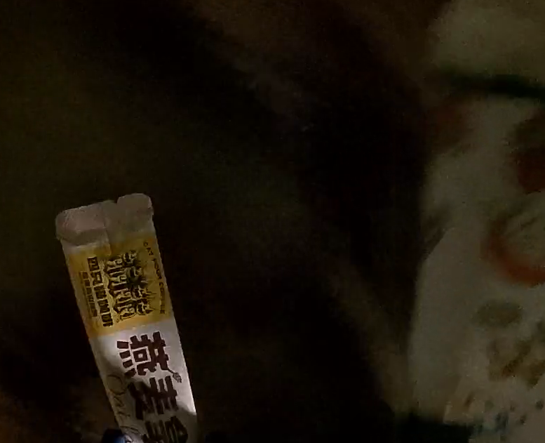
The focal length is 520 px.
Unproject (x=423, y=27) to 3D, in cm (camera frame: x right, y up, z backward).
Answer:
(6.5, 8.2, -20.5)

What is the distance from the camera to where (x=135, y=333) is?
0.446 ft

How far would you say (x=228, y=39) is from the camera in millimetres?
187

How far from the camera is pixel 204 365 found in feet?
0.587

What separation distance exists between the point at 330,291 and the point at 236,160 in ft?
0.185

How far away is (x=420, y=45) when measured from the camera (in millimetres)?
202

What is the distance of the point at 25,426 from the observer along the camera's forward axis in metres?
0.168

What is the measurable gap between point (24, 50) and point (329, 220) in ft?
0.409

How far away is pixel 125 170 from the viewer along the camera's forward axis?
0.577ft

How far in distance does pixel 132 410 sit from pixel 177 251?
0.198ft

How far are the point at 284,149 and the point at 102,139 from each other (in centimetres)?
6.3

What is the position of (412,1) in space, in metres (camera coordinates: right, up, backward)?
(0.062, 0.094, -0.206)

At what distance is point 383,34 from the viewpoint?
0.660 feet

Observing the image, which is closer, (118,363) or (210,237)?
(118,363)

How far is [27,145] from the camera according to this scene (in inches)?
6.63

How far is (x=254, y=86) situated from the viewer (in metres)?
0.188

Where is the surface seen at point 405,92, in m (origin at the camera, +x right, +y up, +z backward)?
(0.053, 0.051, -0.199)

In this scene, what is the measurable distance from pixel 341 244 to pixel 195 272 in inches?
2.08

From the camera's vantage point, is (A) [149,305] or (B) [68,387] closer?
(A) [149,305]

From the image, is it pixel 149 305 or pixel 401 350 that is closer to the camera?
pixel 149 305

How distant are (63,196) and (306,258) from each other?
0.285 ft
